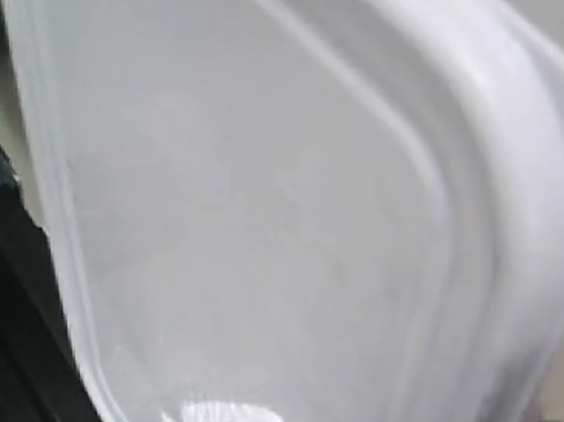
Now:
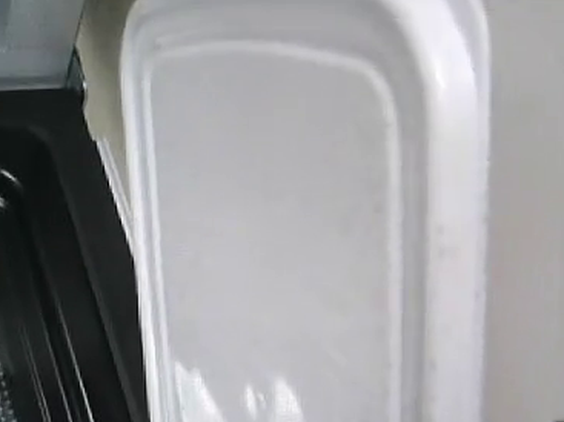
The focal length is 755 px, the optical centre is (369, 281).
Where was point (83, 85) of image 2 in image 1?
[15, 178]
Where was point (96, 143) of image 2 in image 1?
[41, 228]
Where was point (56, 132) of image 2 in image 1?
[0, 230]
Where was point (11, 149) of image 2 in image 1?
out of view
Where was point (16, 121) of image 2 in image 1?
out of view
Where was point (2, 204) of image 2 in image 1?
out of view
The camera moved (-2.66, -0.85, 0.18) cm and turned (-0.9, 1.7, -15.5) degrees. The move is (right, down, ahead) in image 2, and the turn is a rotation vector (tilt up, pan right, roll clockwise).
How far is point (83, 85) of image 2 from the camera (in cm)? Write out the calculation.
Same point in image 1: (15, 178)
Lens distortion: small
With the camera's turn undone = (15, 178) rotated by (0.9, -1.7, 15.5) degrees = (29, 69)
Disparity in x = 29 − 83 = -54 px
Pixels from centre = 29 − 369 = -340 px
Depth = (focal length × move right − pixels from centre × move ahead) / disparity = (755 × (-2.66) − (-340) × 0.18) / (-54) = (-2008.3 − (-61.2)) / (-54) = -1947.1 / (-54) = 36.1 cm
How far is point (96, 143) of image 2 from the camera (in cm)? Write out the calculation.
Same point in image 1: (41, 228)
Lens distortion: small
With the camera's turn undone = (41, 228) rotated by (0.9, -1.7, 15.5) degrees = (42, 125)
Disparity in x = 42 − 96 = -54 px
Pixels from centre = 42 − 369 = -327 px
Depth = (focal length × move right − pixels from centre × move ahead) / disparity = (755 × (-2.66) − (-327) × 0.18) / (-54) = (-2008.3 − (-58.86)) / (-54) = -1949.44 / (-54) = 36.1 cm
